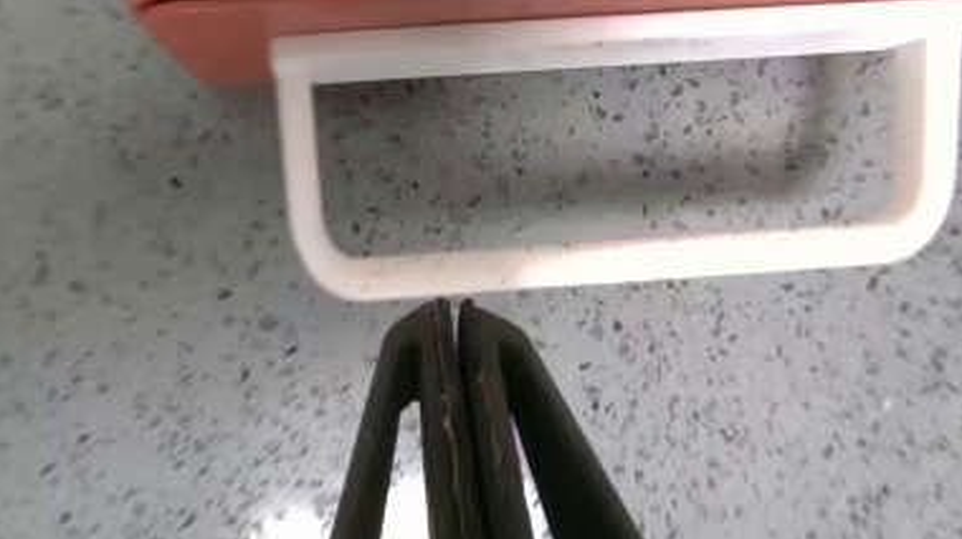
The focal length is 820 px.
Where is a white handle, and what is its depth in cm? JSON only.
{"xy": [915, 26], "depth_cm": 17.0}
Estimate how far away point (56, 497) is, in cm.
22.4
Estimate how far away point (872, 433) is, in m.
0.237
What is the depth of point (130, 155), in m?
0.210
